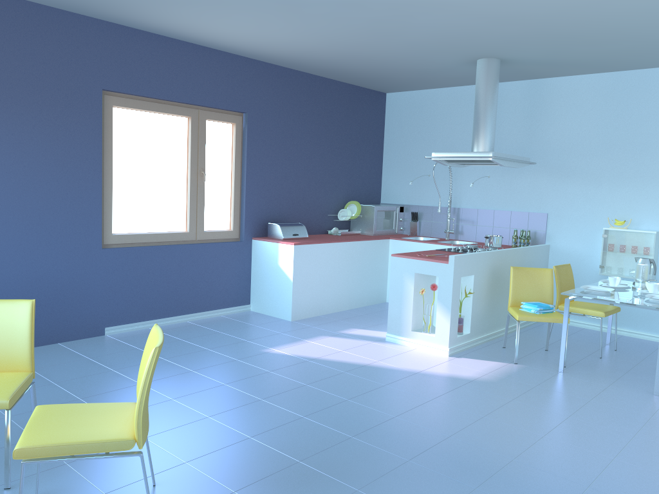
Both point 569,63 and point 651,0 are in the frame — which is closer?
point 651,0

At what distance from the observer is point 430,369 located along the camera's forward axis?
4.16 metres

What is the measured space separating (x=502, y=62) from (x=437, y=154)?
1.06 metres

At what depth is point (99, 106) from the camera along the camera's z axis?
4.46 meters

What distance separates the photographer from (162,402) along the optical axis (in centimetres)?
332

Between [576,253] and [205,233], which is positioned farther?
[576,253]

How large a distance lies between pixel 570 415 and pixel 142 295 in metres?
3.45

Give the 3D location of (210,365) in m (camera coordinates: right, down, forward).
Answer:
(-0.84, 0.84, 4.03)

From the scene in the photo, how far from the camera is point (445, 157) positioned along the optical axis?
504 cm

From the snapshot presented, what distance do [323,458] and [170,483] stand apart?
2.32 feet

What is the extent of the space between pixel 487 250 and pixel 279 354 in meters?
2.21

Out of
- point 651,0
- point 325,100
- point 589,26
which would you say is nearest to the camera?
point 651,0

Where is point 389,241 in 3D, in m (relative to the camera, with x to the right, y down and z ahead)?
(0.68, -0.06, 6.52)

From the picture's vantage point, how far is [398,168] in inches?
280

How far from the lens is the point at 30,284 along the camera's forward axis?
4211 millimetres

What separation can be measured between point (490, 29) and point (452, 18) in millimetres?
386

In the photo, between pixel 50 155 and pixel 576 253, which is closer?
pixel 50 155

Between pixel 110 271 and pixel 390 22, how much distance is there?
2941mm

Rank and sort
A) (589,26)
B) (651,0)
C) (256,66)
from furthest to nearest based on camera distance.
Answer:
(256,66) → (589,26) → (651,0)

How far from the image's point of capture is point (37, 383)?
11.6ft

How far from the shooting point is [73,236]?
4.42 meters

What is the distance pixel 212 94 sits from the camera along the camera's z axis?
5.23 m

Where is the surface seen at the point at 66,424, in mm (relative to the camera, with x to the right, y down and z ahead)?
(-970, 654, 2105)
